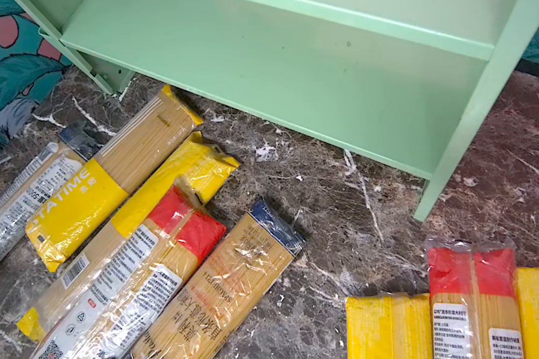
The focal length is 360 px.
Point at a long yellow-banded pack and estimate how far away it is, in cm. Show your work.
Pixel: (77, 208)
Opposite edges: (90, 160), (128, 196)
Size in pixels = √((128 - 90)² + (196 - 160)²) = 52 px
Real size ≈ 7.2 cm
Distance = focal length × real size / size in pixels = 360 × 7.2 / 52 = 49.8 cm
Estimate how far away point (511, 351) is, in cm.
33.5
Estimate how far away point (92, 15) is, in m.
0.47
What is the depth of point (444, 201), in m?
0.43
